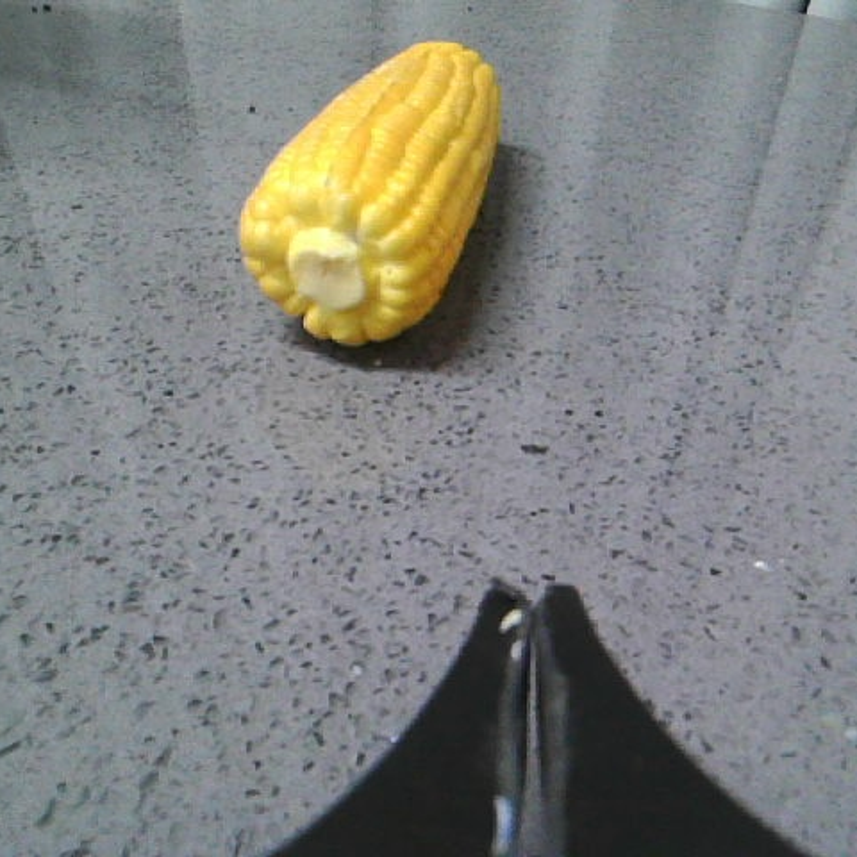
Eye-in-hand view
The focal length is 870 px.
[request] gripper pushed 50 mm where it points... still short of the yellow corn?
[reply] yep
[request] alignment move for the yellow corn?
[reply] Slide 39 mm left and 42 mm up.
